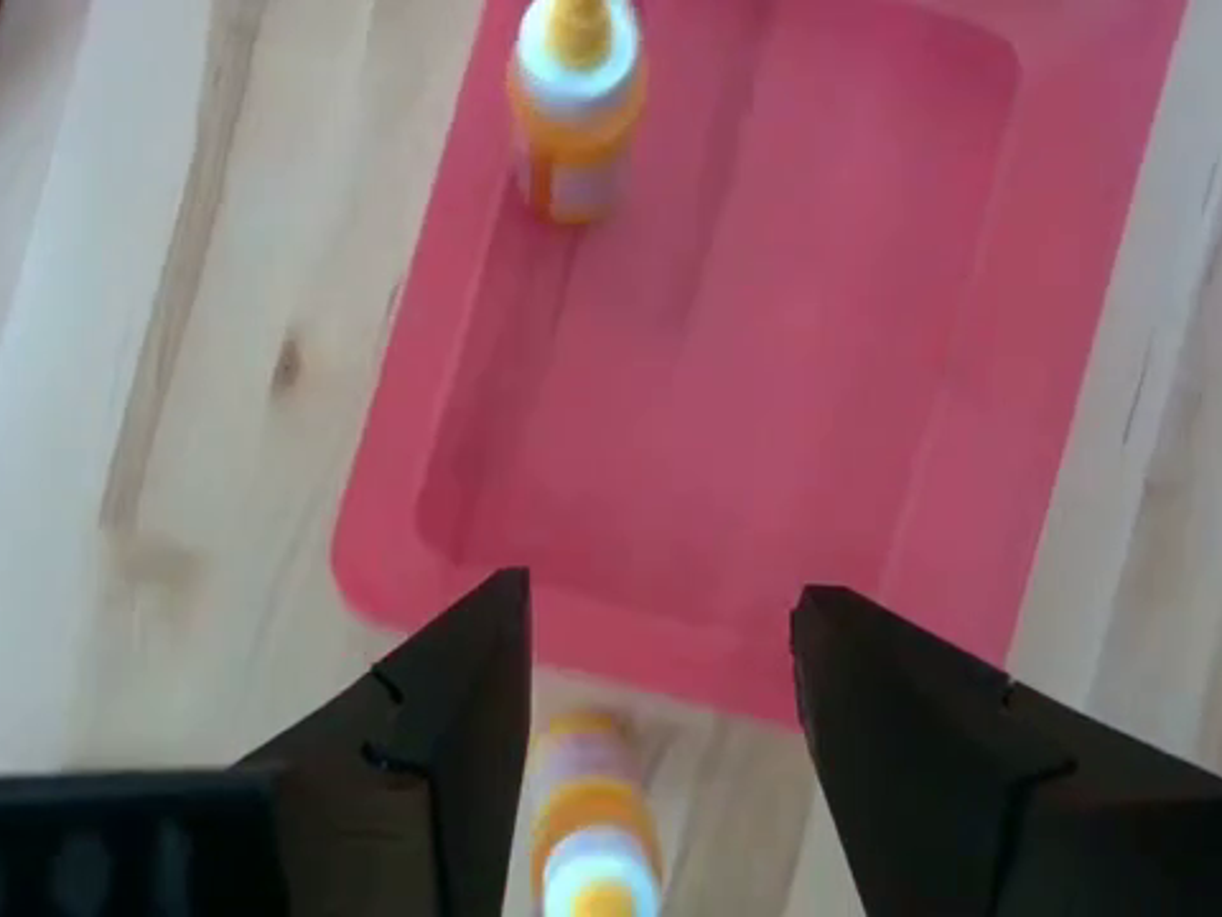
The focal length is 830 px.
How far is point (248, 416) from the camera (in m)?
0.276
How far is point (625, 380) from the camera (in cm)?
28.4
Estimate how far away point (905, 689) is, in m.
0.075
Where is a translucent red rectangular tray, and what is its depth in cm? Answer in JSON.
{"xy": [729, 393], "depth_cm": 28.7}
